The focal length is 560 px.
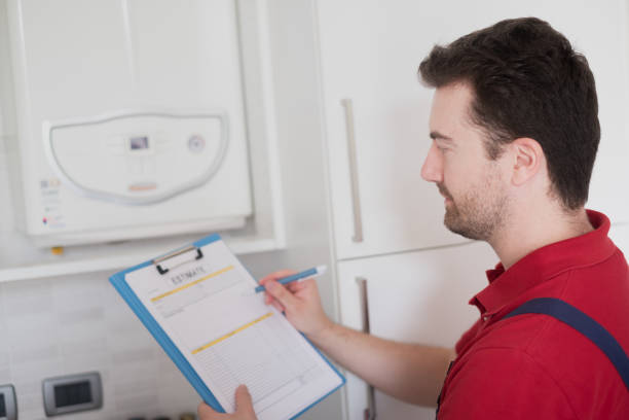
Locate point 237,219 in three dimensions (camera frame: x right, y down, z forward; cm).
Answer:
(-20, 3, 148)

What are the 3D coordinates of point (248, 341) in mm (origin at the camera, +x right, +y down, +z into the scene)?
(-130, 258, 1110)

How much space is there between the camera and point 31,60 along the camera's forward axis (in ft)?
4.10

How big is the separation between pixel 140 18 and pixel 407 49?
628 mm

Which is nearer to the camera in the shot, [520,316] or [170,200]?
[520,316]

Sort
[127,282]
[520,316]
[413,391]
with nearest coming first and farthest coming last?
1. [520,316]
2. [127,282]
3. [413,391]

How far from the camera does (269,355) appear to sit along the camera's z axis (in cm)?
111

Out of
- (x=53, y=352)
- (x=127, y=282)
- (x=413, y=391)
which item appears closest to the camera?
(x=127, y=282)

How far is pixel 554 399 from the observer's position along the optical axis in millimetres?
720

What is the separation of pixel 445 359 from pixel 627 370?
48cm

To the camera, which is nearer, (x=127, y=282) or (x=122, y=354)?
(x=127, y=282)

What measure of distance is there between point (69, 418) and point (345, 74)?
1.11m

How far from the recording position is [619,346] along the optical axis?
2.56 ft

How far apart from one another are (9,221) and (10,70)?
14.5 inches

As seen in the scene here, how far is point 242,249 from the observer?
4.52ft

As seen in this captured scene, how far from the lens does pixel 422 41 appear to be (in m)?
1.27

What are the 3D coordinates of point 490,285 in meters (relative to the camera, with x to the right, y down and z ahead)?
(0.29, 0.13, 0.94)

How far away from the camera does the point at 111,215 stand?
1331 mm

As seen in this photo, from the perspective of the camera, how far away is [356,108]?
3.98 ft

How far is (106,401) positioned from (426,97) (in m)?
1.12

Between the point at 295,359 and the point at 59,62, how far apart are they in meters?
0.84

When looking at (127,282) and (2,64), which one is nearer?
(127,282)

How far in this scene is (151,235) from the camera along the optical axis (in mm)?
1369
